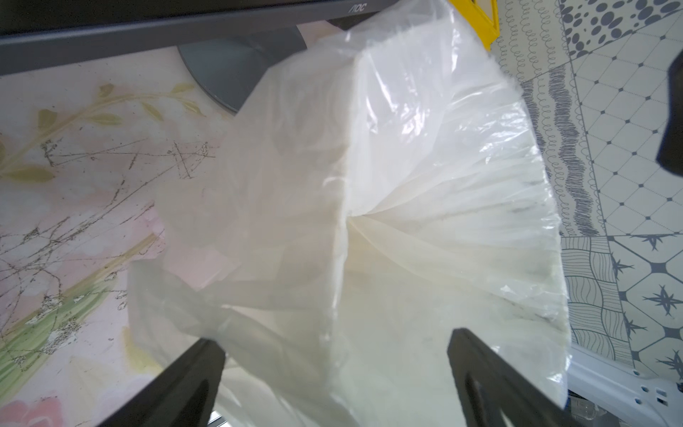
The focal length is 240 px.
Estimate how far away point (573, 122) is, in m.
0.54
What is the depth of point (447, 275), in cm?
22.7
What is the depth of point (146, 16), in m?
0.11
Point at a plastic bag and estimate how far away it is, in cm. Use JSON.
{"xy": [364, 232], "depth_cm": 28.8}
